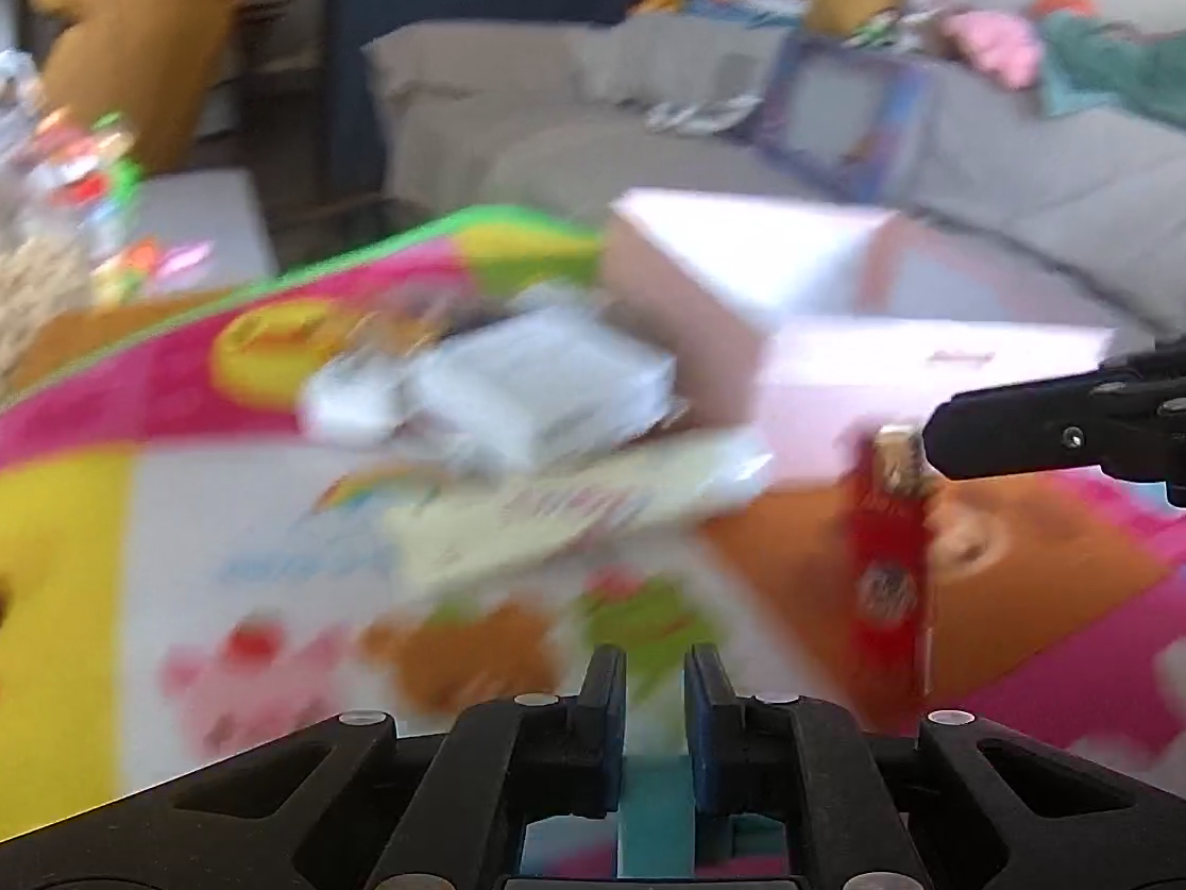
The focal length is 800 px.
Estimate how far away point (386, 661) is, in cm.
20.8
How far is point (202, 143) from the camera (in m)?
3.165
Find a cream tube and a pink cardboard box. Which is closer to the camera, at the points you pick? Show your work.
Cream tube: at (459, 538), depth ≈ 25.0 cm
Pink cardboard box: at (854, 336), depth ≈ 28.7 cm
Comparison: 25.0 < 28.7
Closer to the camera: cream tube
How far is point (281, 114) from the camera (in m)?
3.391
